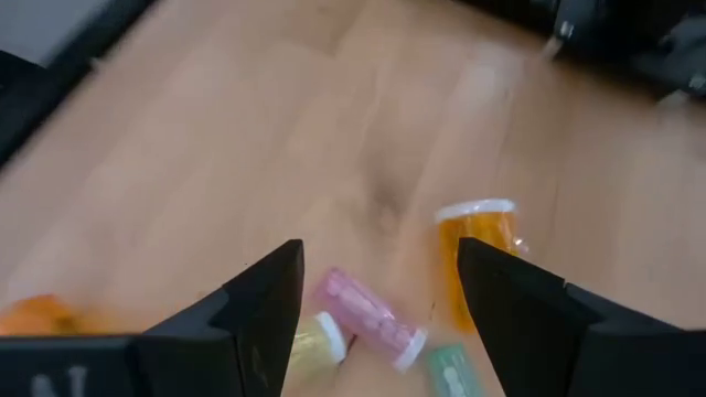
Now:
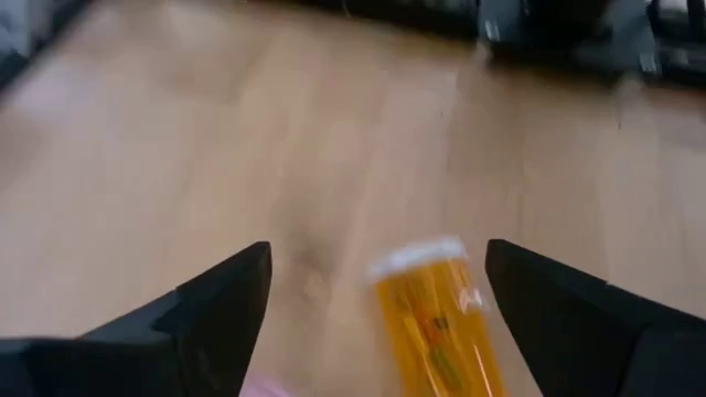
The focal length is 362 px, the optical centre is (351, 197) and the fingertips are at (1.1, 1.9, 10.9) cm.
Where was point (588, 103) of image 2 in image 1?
[635, 107]
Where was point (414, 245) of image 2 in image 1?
[469, 199]
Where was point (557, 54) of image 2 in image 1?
[619, 60]
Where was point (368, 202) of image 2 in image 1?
[436, 160]
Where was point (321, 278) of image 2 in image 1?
[393, 216]
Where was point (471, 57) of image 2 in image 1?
[542, 48]
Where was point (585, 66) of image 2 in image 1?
[638, 73]
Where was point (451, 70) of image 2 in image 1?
[522, 57]
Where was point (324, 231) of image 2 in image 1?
[398, 178]
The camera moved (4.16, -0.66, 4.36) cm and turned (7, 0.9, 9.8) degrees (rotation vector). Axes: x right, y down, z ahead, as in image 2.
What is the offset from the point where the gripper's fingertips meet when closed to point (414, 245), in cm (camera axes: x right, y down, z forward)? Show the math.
Match in image 1: (469, 199)
Lens distortion: small
With the camera's turn undone = (469, 199) rotated by (-7, -0.9, -9.8) degrees = (466, 223)
Disparity in x = 466 - 414 = 52 px
Pixels from centre = 466 - 351 = 115 px
Depth = (focal length · move right - pixels from centre · move ahead) / disparity = (362 · 4.16 - 115 · 4.36) / 52 = (1505.92 - 501.4) / 52 = 1004.52 / 52 = 19.3 cm
Right of the camera = (x - centre x) · depth / focal length = (414 - 351) · 19.3 / 362 = 3.4 cm
Down from the camera = (y - centre y) · depth / focal length = (245 - 197) · 19.3 / 362 = 2.6 cm
Offset = (right, down, depth) - fingertips = (3.4, 2.6, 19.3) - (1.1, 1.9, 10.9) = (2.3, 0.7, 8.4) cm
Between the fingers? no
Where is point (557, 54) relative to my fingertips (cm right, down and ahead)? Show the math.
Match in image 1: (619, 60)
Lens distortion: small, but the parallax is too slight for a reliable depth
Estimated depth ≈ 25.4 cm
Right of the camera ≈ 14.6 cm
Down from the camera ≈ -10.2 cm
Offset = (right, down, depth) - fingertips = (14.6, -10.2, 25.4) - (1.1, 1.9, 10.9) = (13.5, -12.1, 14.5) cm
Between the fingers? no
